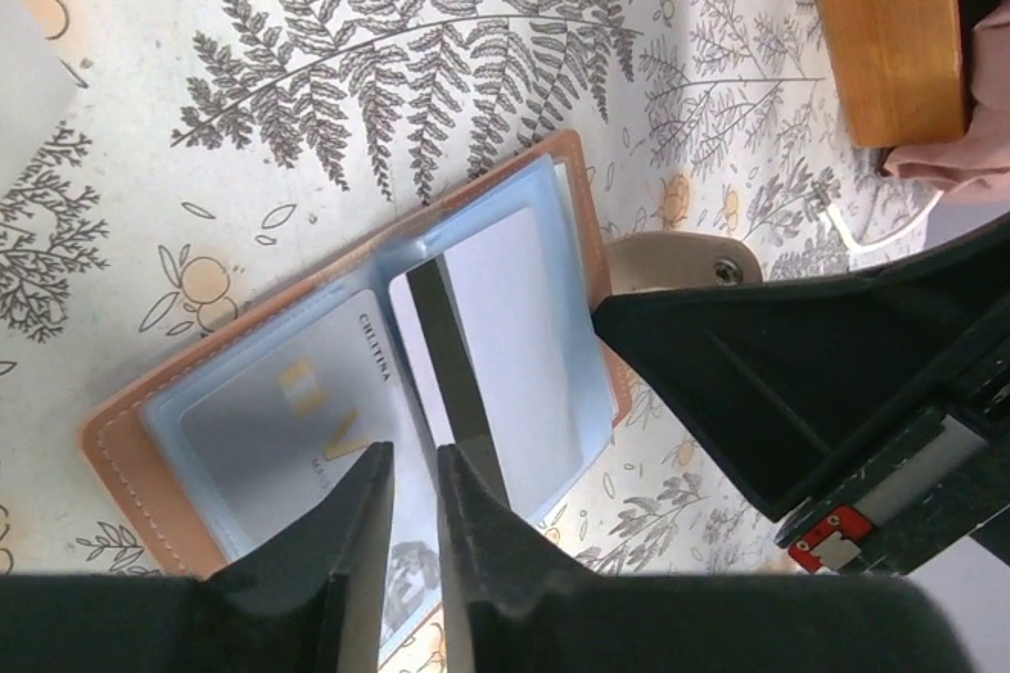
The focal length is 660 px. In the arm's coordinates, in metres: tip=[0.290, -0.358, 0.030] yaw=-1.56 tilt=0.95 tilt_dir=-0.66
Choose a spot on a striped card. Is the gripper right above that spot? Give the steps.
Striped card: at (508, 329)
Where the gripper would land: (354, 434)
Gap right in the image ~ 0.039 m
Gap up in the image ~ 0.025 m
Image right, in the arm's axes = (cos(yaw), sin(yaw)) = (cos(-1.56), sin(-1.56)) = (0.011, -1.000)
Image up, in the arm's axes = (-sin(yaw), cos(yaw)) = (1.000, 0.011)
Move = gap right * image right + gap up * image up = 0.039 * (0.011, -1.000) + 0.025 * (1.000, 0.011) = (0.025, -0.039) m
Target = tip + move = (0.290, -0.358) + (0.025, -0.039) = (0.315, -0.397) m
Length of the move = sqrt(0.025**2 + (-0.039)**2) = 0.046 m
Lined up (within 0.02 m)? 0.046 >= 0.02, so no
